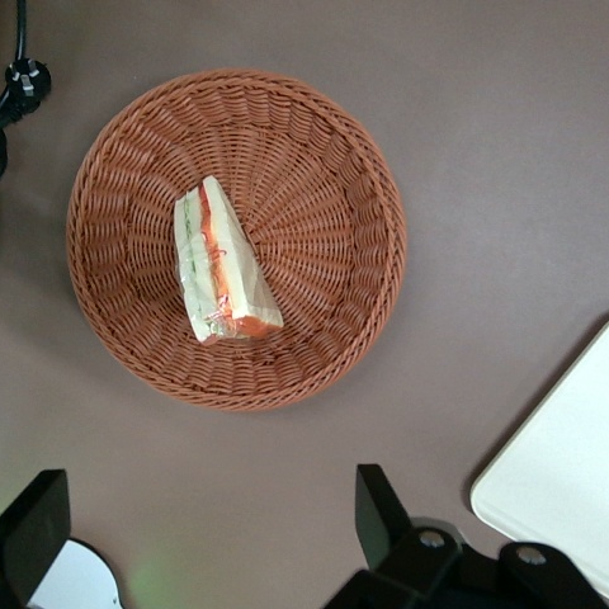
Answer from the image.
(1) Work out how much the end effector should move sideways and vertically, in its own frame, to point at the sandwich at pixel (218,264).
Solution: 1.2 in left and 2.0 in up
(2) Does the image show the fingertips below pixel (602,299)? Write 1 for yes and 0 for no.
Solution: 1
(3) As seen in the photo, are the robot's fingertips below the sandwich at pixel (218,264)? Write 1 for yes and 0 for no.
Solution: 1
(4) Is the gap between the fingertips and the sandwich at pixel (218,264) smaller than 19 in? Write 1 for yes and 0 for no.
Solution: 1
